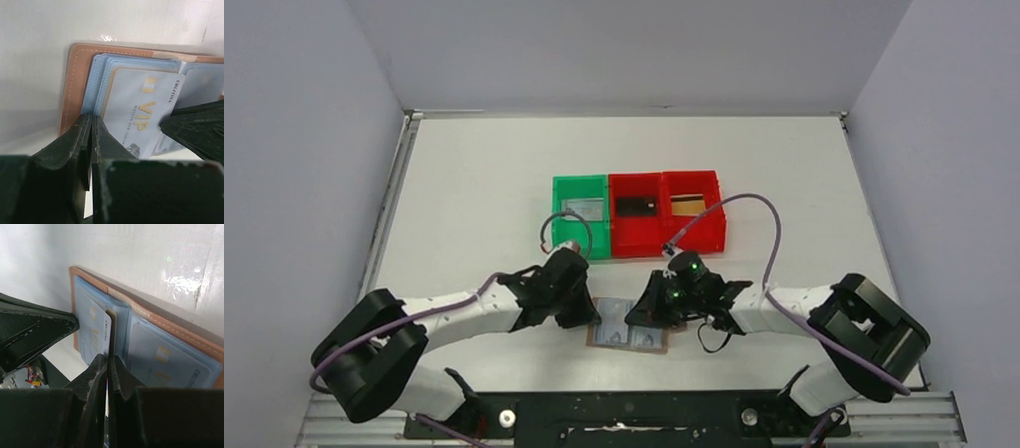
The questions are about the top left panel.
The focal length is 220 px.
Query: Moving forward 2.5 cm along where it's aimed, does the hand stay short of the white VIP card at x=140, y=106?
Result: No.
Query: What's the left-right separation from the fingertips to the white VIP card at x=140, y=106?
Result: Probably 3.5 cm right.
